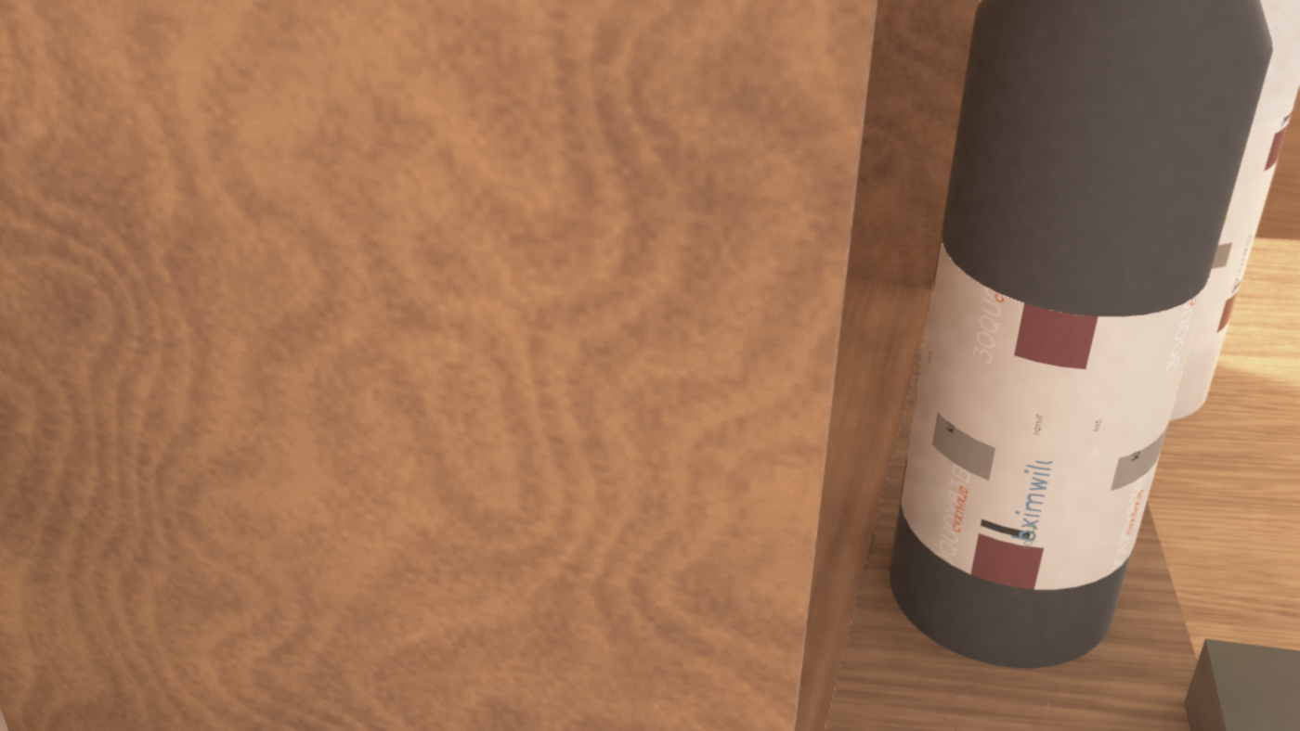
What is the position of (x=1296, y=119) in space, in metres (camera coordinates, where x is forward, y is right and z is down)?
(0.893, 0.411, -0.157)

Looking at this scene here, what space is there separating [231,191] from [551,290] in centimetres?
7.6

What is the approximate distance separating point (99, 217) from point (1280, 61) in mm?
452

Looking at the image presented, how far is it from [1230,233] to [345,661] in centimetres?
41.9

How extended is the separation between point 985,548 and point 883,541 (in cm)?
8.7

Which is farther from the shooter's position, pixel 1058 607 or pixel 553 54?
pixel 1058 607

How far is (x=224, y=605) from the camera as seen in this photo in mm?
392

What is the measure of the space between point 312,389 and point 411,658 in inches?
3.44

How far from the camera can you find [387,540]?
1.178 feet

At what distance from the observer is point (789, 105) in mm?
263

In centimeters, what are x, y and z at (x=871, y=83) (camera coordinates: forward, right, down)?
(68.8, 10.9, -13.8)

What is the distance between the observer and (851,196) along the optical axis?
10.61 inches

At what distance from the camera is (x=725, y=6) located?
256mm

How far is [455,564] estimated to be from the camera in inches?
14.04

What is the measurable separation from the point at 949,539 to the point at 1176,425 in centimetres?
20.5

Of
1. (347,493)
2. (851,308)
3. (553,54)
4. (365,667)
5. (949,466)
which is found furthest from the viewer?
(851,308)

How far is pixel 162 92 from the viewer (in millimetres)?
303

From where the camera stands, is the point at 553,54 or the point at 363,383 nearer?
the point at 553,54

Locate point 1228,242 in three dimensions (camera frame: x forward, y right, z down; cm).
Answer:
(60.5, 24.9, -5.3)

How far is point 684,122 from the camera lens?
27.1 cm

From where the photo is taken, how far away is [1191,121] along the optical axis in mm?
402

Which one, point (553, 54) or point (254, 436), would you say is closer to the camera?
point (553, 54)

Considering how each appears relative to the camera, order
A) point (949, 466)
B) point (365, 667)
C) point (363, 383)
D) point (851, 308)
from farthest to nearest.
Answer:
point (851, 308) → point (949, 466) → point (365, 667) → point (363, 383)
